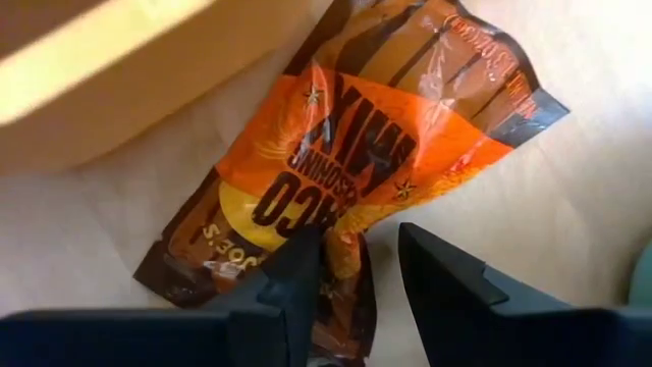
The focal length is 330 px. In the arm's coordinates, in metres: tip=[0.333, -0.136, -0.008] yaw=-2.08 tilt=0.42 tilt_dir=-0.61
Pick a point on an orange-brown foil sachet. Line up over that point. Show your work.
Orange-brown foil sachet: pixel (346, 162)
Spot straight below the gripper: (356, 237)
Error right in the image ≈ -0.005 m
Error up in the image ≈ 0.023 m
Image right, in the arm's axes = (cos(yaw), sin(yaw)) = (cos(-2.08), sin(-2.08)) = (-0.487, -0.873)
Image up, in the arm's axes = (-sin(yaw), cos(yaw)) = (0.873, -0.487)
Move = error right × image right + error up × image up = -0.005 × (-0.487, -0.873) + 0.023 × (0.873, -0.487) = (0.023, -0.007) m
New position = tip + move = (0.333, -0.136) + (0.023, -0.007) = (0.356, -0.143) m
Distance to move = √(0.023² + (-0.007)²) = 0.024 m
Lined up before moving (within 0.02 m)? 0.024 ≥ 0.02, so no
